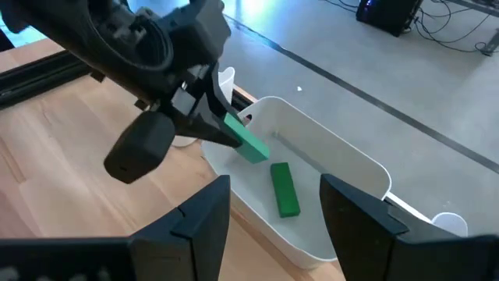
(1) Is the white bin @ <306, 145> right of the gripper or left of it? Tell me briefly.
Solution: I'm going with right.
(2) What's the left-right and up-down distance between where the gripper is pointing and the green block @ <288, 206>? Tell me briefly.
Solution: Translate 3.3 cm to the right and 13.7 cm down.
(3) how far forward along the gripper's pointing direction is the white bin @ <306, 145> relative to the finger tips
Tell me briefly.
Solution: Estimated 24.9 cm.
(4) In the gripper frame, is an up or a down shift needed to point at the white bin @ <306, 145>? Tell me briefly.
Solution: Shift down.
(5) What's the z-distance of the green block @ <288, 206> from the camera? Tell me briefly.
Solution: The camera is 32.5 cm from the green block @ <288, 206>.
